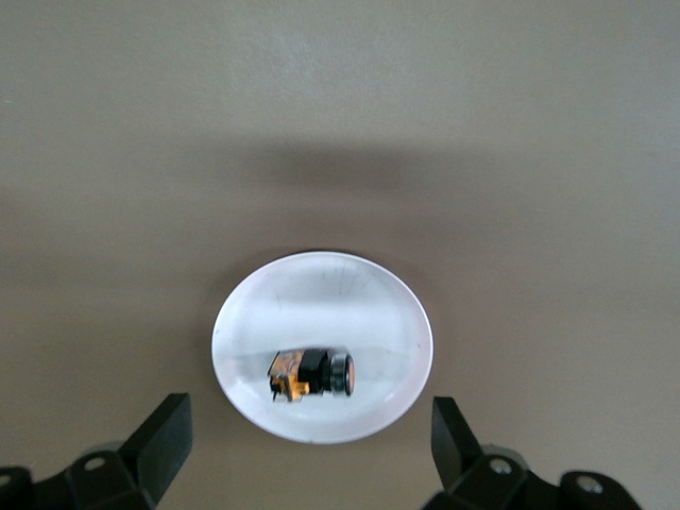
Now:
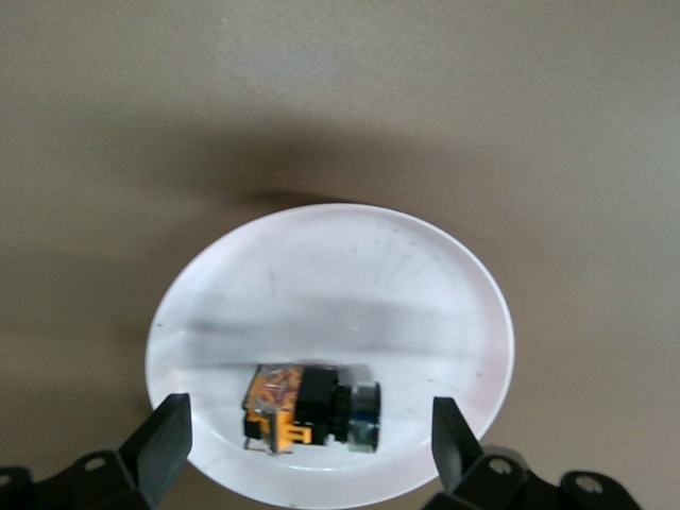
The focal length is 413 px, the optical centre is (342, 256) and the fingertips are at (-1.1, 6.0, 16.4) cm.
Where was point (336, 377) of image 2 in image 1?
[325, 354]
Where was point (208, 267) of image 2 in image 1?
[240, 296]
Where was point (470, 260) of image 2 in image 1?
[390, 276]
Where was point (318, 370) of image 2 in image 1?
[313, 351]
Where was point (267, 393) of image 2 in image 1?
[282, 366]
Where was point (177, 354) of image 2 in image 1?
[229, 349]
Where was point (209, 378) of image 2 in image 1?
[249, 362]
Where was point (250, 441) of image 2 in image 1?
[276, 394]
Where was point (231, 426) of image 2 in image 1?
[264, 390]
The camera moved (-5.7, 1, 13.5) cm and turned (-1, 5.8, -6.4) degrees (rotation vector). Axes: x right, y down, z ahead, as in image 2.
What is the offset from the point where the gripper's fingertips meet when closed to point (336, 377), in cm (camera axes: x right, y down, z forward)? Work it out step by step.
In image 1: (325, 354)
Lens distortion: small
With the camera's turn undone = (325, 354) rotated by (1, -5.8, 6.4) degrees = (272, 343)
Parallax in x = 272 - 336 = -64 px
Pixels from centre = 272 - 342 = -70 px
Depth = (focal length · move right - pixels from centre · move ahead) / parallax = (413 · (-5.7) - (-70) · 13.5) / (-64) = (-2354.1 - (-945)) / (-64) = -1409.1 / (-64) = 22.0 cm
Right of the camera = (x - centre x) · depth / focal length = (336 - 342) · 22.0 / 413 = -0.3 cm
Down from the camera = (y - centre y) · depth / focal length = (377 - 256) · 22.0 / 413 = 6.4 cm
Offset = (right, down, depth) - fingertips = (-0.3, 6.4, 22.0) - (-1.1, 6.0, 16.4) = (0.8, 0.4, 5.6) cm
Is that point where the fingertips would close? no
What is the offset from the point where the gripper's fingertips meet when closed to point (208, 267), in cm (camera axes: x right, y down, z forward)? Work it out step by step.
In image 1: (240, 296)
Lens distortion: small
With the camera's turn undone = (240, 296) rotated by (1, -5.8, 6.4) degrees = (191, 276)
Parallax in x = 191 - 208 = -17 px
Pixels from centre = 191 - 342 = -151 px
Depth = (focal length · move right - pixels from centre · move ahead) / parallax = (413 · (-5.7) - (-151) · 13.5) / (-17) = (-2354.1 - (-2038.5)) / (-17) = -315.6 / (-17) = 18.6 cm
Right of the camera = (x - centre x) · depth / focal length = (208 - 342) · 18.6 / 413 = -6.0 cm
Down from the camera = (y - centre y) · depth / focal length = (267 - 256) · 18.6 / 413 = 0.5 cm
Offset = (right, down, depth) - fingertips = (-6.0, 0.5, 18.6) - (-1.1, 6.0, 16.4) = (-4.9, -5.5, 2.2) cm
Is that point where the fingertips would close? no
